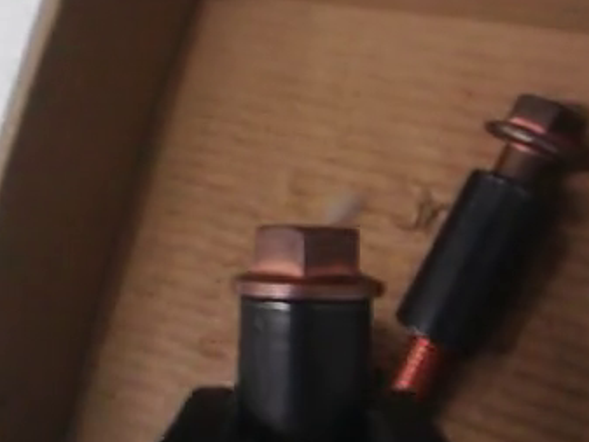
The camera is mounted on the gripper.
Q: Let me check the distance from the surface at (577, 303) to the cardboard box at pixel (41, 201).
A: 11.9 centimeters
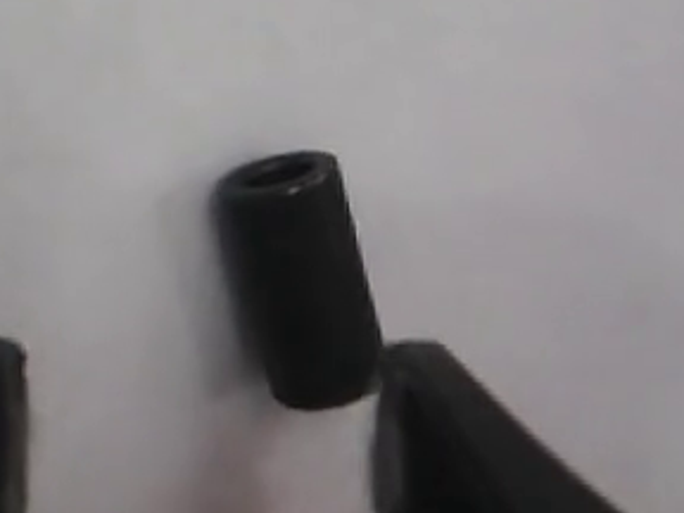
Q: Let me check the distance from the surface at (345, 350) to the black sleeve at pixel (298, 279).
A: 1.4 centimeters
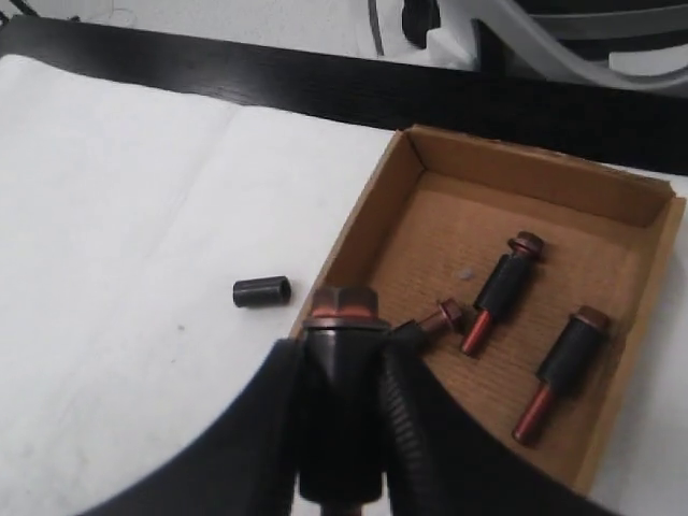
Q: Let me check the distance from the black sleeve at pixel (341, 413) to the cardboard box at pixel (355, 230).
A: 21.1 centimeters
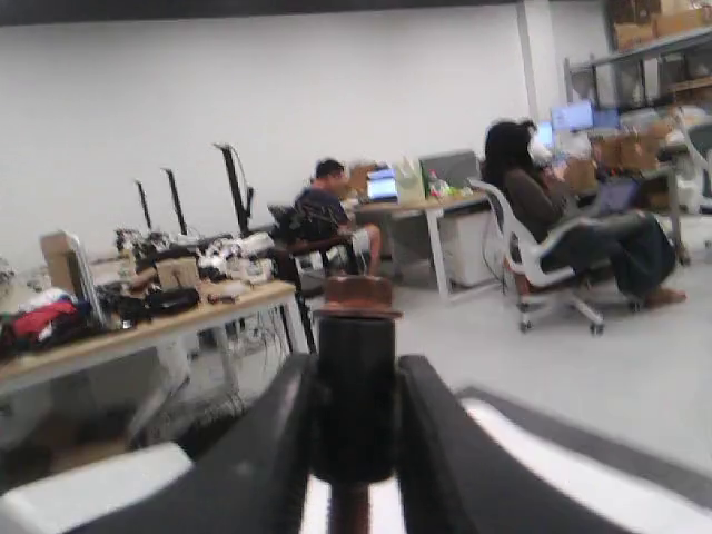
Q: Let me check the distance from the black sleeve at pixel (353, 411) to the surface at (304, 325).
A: 191.1 centimeters
